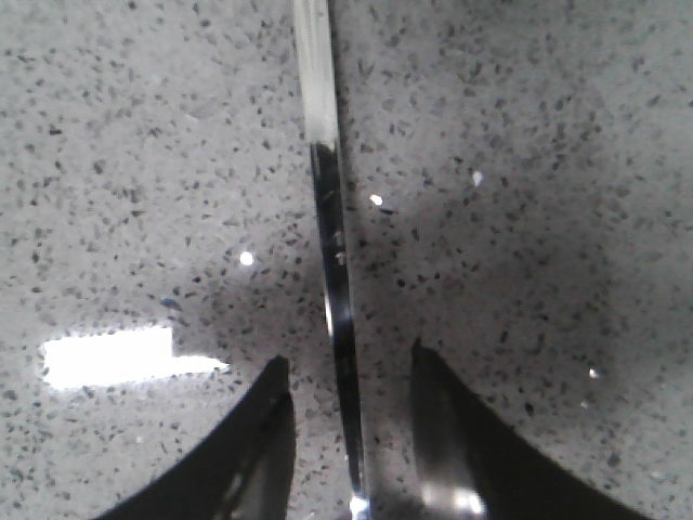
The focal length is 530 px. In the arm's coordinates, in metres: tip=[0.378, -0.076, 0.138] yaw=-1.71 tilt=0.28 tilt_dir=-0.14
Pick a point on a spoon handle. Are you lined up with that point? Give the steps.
Spoon handle: pixel (331, 255)
Spot straight below the gripper: (355, 359)
Error right in the image ≈ -0.006 m
Error up in the image ≈ 0.028 m
Image right, in the arm's axes = (cos(yaw), sin(yaw)) = (cos(-1.71), sin(-1.71)) = (-0.139, -0.990)
Image up, in the arm's axes = (-sin(yaw), cos(yaw)) = (0.990, -0.139)
Move = error right × image right + error up × image up = -0.006 × (-0.139, -0.990) + 0.028 × (0.990, -0.139) = (0.029, 0.002) m
Goal = tip + move = (0.378, -0.076) + (0.029, 0.002) = (0.407, -0.074) m
Distance to move = √(0.029² + 0.002²) = 0.029 m
Lined up (within 0.02 m)? 0.029 ≥ 0.02, so no
